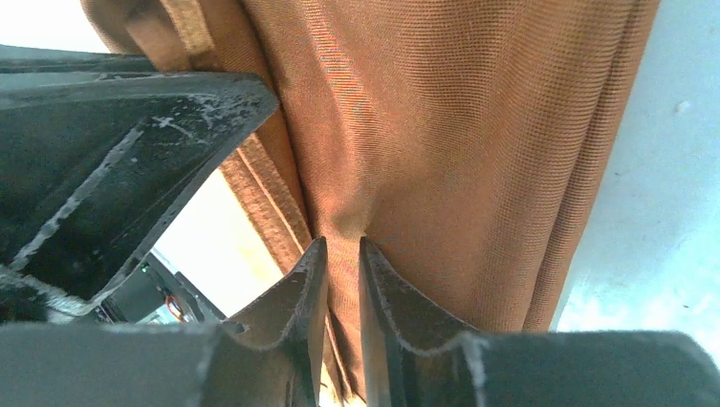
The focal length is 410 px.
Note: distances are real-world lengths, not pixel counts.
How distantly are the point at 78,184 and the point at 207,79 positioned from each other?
0.04 metres

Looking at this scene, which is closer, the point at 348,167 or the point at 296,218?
the point at 348,167

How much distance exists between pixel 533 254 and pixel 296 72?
0.08 meters

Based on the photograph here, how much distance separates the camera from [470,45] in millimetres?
75

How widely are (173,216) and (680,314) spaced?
0.12 m

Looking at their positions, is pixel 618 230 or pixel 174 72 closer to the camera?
pixel 618 230

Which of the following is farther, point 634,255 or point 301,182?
point 301,182

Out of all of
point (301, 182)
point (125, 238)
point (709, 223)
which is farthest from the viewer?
point (301, 182)

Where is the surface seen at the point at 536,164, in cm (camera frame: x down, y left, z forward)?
(-0.7, -3.3, 7.7)

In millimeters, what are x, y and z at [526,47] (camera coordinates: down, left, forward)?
(-26, -27, 68)

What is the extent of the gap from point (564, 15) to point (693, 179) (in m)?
0.04

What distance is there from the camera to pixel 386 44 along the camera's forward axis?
3.40 inches

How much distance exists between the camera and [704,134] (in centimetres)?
6.5

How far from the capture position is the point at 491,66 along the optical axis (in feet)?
0.25

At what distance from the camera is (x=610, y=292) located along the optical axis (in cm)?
9.2

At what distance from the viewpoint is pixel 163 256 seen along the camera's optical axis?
18.58 inches

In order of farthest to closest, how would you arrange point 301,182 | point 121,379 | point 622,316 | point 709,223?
point 301,182, point 622,316, point 709,223, point 121,379

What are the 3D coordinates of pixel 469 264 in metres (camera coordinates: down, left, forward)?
(0.015, -0.027, 0.104)

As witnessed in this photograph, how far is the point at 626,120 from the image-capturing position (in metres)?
0.07

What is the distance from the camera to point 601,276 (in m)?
0.09

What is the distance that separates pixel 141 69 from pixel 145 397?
0.337ft

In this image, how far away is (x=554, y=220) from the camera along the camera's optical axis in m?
0.08
